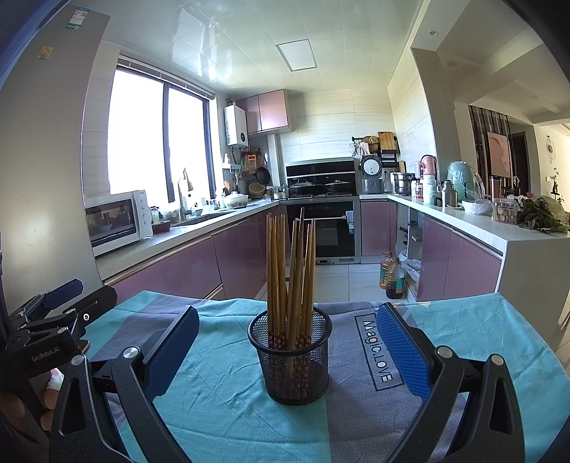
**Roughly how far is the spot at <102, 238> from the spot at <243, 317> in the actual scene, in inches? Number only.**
30.8

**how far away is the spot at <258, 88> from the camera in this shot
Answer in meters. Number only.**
2.221

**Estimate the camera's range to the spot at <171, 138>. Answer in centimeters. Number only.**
168.0

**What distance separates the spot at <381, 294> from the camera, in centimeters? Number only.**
176.7

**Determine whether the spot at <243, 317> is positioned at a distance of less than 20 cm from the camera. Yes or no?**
no

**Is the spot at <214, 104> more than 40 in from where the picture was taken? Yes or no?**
yes

